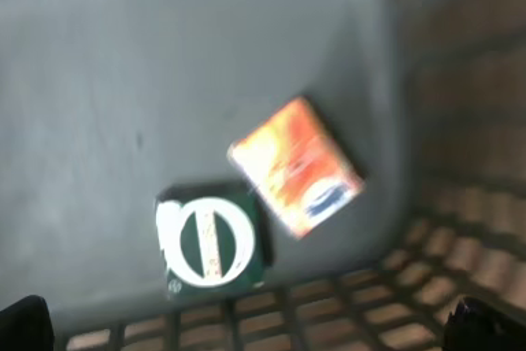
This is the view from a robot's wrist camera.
you're the gripper. is the green pack at <210, 241> less than 0.08 metres from your fingertips? Reply YES or NO.
NO
Does the orange box at <297, 166> appear on the left or right relative to the tool tip?
right
Checking: how far is the orange box at <297, 166> from my camera right now (m)? Number only.
0.296
